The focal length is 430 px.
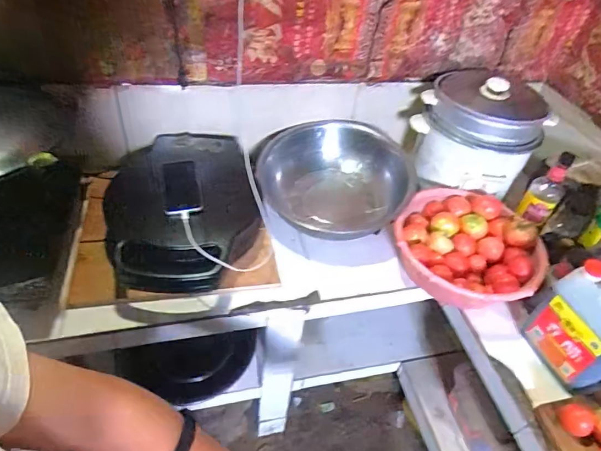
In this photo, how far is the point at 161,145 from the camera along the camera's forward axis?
1026 mm

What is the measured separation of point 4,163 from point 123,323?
1.141 ft

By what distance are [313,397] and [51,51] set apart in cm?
124.0

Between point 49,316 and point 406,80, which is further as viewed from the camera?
point 406,80

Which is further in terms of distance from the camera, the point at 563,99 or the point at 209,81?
the point at 563,99

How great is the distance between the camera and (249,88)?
41.46 inches

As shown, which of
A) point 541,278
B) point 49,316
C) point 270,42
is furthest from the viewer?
point 270,42

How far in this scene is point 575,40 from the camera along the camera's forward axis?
44.89 inches

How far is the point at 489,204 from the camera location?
3.350ft

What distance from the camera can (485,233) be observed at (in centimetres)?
99.8

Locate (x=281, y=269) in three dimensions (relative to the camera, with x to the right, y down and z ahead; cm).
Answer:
(-4.2, 9.6, 95.7)

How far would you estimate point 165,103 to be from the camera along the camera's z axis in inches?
39.93

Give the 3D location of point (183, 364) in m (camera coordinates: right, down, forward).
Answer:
(-0.287, 0.341, 1.066)

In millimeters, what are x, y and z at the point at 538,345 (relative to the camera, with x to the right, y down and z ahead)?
(473, 239, 850)

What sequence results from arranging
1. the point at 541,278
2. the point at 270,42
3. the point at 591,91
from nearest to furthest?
the point at 541,278 < the point at 270,42 < the point at 591,91

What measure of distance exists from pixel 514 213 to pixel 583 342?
346 millimetres

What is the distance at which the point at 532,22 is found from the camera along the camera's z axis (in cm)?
110.9

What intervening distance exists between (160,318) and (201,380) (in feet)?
0.960

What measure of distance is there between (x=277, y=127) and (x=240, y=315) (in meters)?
0.514

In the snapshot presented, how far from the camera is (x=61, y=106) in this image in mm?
945

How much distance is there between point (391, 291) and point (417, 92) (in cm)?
55.5

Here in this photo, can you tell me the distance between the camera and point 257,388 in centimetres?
113.9

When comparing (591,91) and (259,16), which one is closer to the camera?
(259,16)
